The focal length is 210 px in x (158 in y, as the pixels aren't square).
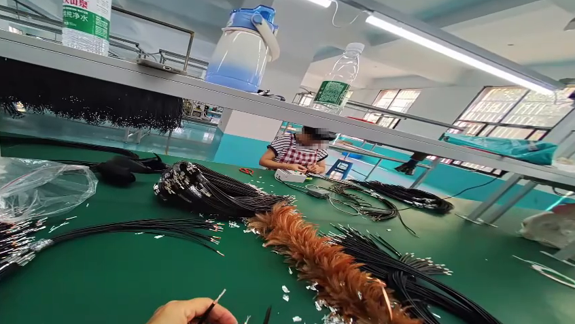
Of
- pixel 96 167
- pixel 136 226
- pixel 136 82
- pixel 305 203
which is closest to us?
pixel 136 82

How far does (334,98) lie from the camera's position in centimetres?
49.1

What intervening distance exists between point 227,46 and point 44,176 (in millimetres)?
555

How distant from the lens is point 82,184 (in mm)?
509

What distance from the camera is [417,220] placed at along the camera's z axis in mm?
1269

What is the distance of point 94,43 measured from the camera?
0.284m

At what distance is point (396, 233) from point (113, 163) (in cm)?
114.4

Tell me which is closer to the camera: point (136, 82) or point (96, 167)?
point (136, 82)

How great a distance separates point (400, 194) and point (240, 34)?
1626mm

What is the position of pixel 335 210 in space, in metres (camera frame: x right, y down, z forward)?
(0.197, 0.283, 1.021)

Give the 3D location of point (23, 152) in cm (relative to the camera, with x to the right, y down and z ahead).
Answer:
(-115.9, -6.5, 68.3)

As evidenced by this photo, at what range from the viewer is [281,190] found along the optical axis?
3.488 feet

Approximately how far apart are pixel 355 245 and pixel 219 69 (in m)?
0.762

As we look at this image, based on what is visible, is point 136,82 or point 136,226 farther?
point 136,226

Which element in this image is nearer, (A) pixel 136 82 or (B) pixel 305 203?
(A) pixel 136 82

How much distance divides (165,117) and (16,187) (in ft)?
5.149

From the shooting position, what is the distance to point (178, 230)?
493 millimetres

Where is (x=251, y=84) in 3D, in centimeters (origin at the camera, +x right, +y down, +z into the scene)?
(-7.7, -21.3, 44.1)

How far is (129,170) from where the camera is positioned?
60.3 cm

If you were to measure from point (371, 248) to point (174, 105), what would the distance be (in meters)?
1.820

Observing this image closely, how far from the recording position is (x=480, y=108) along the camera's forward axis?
791.2 cm

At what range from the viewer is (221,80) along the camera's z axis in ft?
1.355

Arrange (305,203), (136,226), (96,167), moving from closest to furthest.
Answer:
(136,226) → (96,167) → (305,203)
